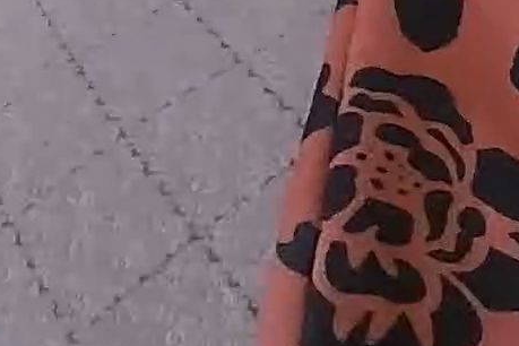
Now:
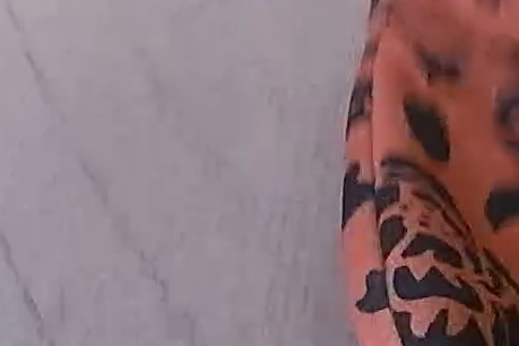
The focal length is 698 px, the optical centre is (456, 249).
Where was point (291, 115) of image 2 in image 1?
out of view
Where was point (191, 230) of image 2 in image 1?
[178, 107]
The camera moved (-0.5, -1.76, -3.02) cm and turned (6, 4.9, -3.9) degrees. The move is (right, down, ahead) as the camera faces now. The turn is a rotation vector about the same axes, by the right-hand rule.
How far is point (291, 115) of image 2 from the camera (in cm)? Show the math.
Match in image 1: out of view, so can't triangulate
Estimated depth ≈ 21.4 cm
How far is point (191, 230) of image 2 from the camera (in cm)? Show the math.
Match in image 1: (178, 107)
Lens distortion: too large to triangulate
Estimated depth ≈ 18.4 cm
